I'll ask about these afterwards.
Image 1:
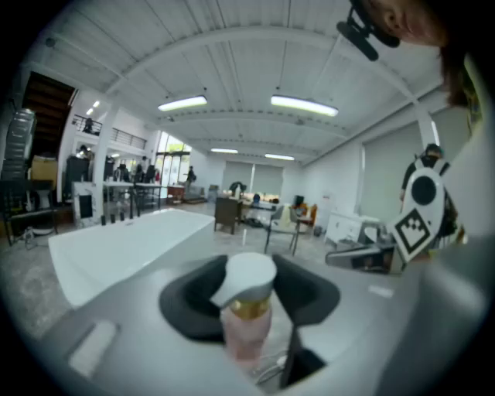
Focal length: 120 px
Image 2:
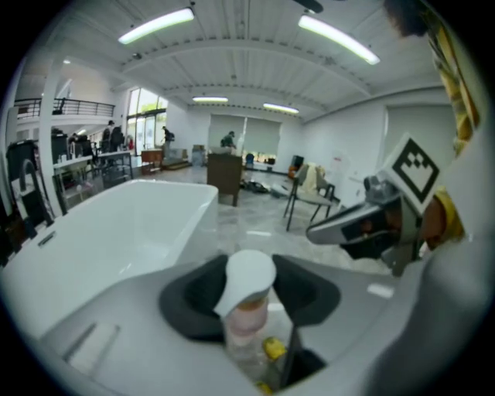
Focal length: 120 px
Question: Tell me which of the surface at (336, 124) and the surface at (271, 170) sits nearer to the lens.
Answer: Should be the surface at (336, 124).

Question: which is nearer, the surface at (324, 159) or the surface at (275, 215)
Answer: That's the surface at (275, 215).

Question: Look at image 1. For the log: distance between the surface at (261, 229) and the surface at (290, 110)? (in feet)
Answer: It's about 9.5 feet.

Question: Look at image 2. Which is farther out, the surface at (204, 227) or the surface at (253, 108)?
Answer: The surface at (253, 108) lies farther out.

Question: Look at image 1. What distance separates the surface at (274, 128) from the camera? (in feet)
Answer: Its depth is about 10.0 feet.

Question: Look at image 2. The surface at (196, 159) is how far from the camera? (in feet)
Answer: Depth: 15.4 feet.

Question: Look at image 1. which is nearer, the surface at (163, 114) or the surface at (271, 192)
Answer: The surface at (163, 114) is nearer.

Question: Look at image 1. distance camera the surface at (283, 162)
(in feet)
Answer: About 18.1 feet from the camera.

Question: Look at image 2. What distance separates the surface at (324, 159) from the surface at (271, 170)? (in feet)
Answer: About 8.2 feet, straight-line.

